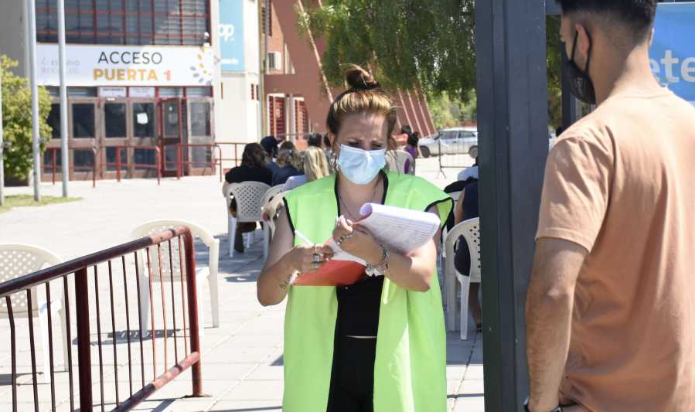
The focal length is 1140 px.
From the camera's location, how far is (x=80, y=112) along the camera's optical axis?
36.8 metres

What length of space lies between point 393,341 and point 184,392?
3977 mm

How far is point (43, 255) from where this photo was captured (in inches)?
300

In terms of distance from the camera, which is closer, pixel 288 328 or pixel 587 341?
pixel 587 341

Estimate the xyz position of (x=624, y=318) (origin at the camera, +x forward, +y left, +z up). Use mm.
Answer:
(2506, -614, -251)

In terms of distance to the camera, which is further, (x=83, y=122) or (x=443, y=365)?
(x=83, y=122)

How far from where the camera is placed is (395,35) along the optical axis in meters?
21.1

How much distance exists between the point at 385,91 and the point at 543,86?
0.53m

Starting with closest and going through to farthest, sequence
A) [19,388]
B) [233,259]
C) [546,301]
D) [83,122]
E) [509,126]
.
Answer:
[546,301]
[509,126]
[19,388]
[233,259]
[83,122]

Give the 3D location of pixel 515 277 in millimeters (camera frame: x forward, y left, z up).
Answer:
(3433, -508, -216)

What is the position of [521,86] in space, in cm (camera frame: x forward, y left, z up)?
(342, -53, 36)

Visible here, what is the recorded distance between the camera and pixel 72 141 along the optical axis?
36.4m

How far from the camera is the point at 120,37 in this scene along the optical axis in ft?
122

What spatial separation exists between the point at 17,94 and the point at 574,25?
26.2 metres

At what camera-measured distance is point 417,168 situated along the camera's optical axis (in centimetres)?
3861

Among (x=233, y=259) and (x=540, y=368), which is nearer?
(x=540, y=368)

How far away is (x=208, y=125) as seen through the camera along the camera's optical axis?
38.3 metres

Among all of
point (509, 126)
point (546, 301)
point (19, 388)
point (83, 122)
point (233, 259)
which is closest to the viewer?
point (546, 301)

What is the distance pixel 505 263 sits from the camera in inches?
138

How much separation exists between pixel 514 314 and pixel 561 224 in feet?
3.60

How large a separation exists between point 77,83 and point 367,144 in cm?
3432

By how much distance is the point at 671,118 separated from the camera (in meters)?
2.51

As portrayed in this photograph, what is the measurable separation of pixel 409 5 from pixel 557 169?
1864cm
